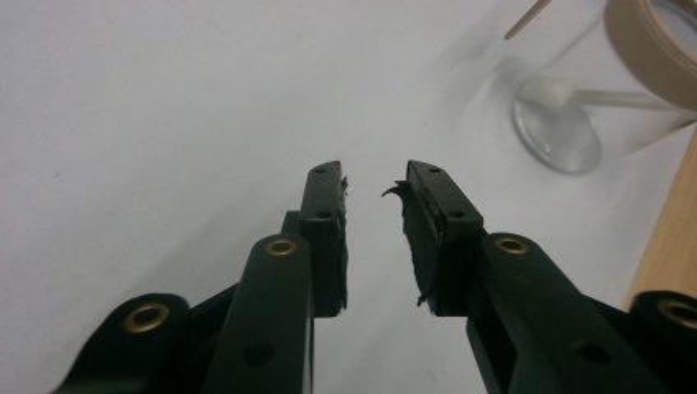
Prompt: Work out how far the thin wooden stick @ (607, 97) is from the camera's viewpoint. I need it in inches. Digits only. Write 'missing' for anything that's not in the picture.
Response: 7.5

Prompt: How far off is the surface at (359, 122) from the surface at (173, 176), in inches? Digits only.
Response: 4.2

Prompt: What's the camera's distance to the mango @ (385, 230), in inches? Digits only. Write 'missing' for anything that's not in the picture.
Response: missing

